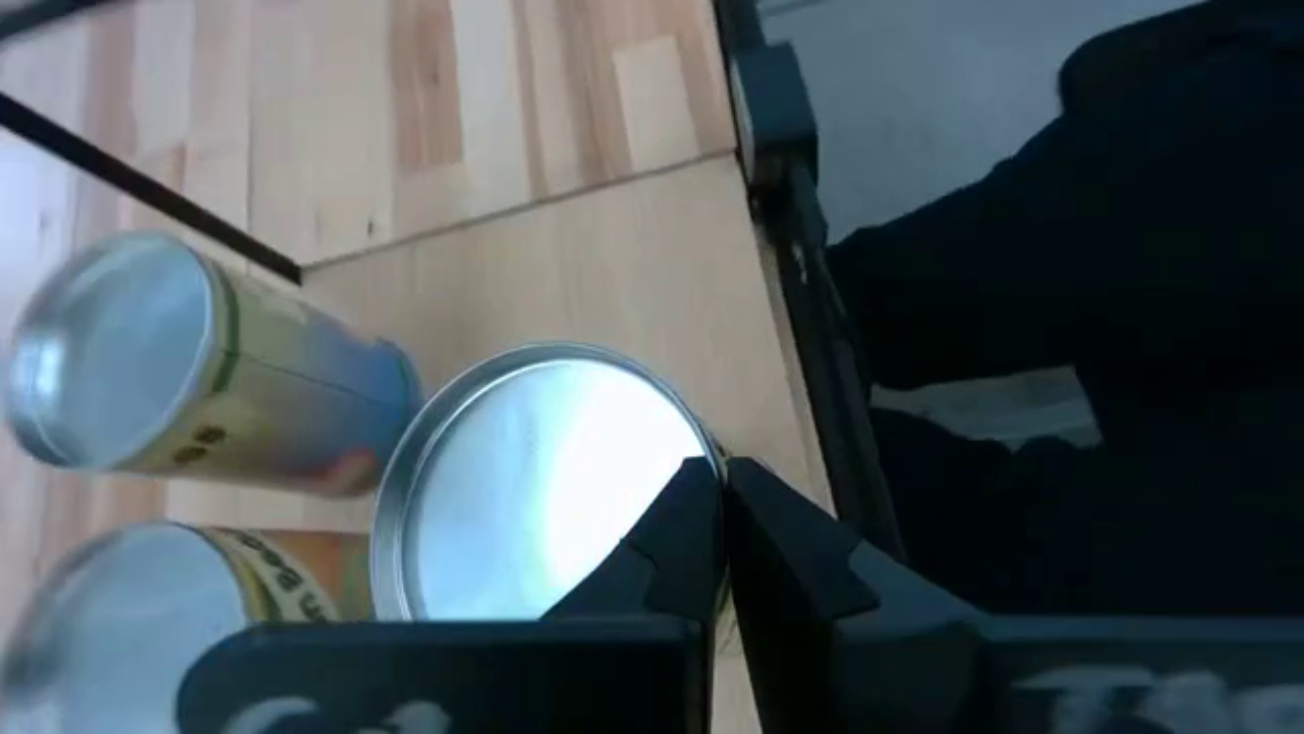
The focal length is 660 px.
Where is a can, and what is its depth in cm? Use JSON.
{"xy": [188, 376], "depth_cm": 16.6}
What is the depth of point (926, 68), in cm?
109.7
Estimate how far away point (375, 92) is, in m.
0.368
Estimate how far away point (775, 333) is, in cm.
23.4
